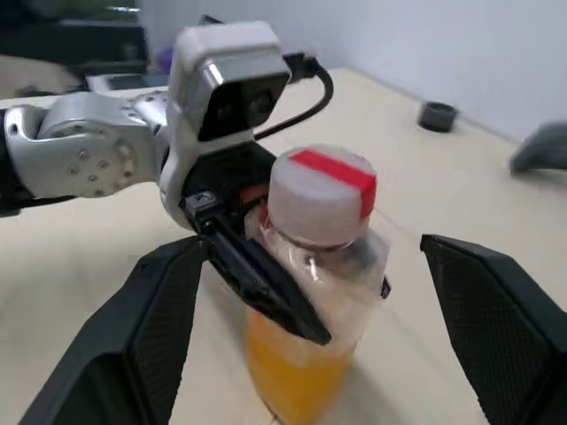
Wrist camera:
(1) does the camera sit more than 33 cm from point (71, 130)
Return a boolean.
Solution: false
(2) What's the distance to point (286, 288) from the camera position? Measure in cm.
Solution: 12.3 cm
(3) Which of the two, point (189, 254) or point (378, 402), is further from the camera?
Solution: point (378, 402)
